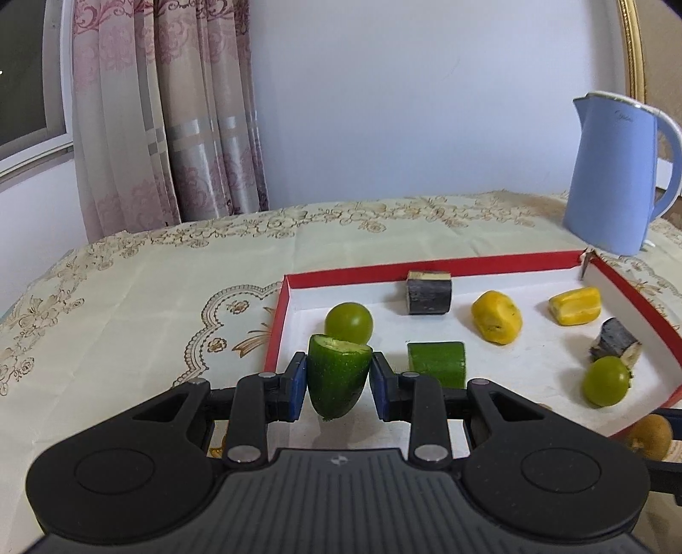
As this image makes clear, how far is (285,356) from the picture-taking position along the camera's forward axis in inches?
8.43

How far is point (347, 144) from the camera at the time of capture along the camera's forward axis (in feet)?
3.39

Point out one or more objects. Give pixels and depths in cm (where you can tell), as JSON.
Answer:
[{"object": "blue kettle", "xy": [618, 174]}, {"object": "red tray", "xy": [431, 267]}, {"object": "cucumber chunk", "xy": [436, 363], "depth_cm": 16.9}, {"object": "patterned cloth", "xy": [128, 298], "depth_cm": 30.4}]

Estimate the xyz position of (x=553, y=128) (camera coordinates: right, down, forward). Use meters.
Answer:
(0.682, -0.492, 0.752)

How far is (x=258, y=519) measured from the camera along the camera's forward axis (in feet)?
0.14

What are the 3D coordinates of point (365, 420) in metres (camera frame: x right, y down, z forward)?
(0.015, 0.080, 0.174)

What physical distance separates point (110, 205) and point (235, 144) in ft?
1.43

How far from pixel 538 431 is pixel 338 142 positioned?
111.4cm

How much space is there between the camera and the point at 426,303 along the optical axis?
23.8cm

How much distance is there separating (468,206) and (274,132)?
2.860 ft

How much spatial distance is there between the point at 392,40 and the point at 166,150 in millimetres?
757

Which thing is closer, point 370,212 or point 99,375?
point 99,375

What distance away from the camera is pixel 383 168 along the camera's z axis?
103.8cm

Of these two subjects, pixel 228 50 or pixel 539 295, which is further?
pixel 228 50

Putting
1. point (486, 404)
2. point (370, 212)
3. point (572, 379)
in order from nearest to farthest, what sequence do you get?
1. point (486, 404)
2. point (572, 379)
3. point (370, 212)

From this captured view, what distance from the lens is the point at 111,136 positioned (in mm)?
532

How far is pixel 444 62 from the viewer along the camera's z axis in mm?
775

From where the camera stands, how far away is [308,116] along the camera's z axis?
3.341ft
